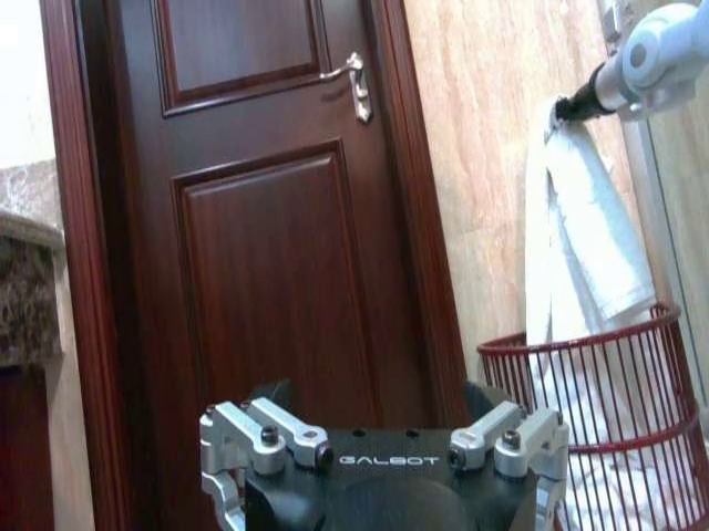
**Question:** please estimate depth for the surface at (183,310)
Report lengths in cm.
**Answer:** 89.4 cm.

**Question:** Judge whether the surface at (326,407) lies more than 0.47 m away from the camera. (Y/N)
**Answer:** Y.

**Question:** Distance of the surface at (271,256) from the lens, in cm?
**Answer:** 91.8 cm.

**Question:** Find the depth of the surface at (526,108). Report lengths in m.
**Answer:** 0.872 m.

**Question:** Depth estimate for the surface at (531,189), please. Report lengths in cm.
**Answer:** 74.7 cm.

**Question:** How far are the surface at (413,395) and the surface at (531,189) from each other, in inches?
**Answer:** 17.8 in.

